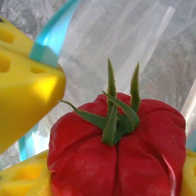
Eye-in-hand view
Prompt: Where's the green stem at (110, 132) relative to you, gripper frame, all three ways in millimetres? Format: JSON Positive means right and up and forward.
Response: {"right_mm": -2, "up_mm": 31, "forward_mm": -16}

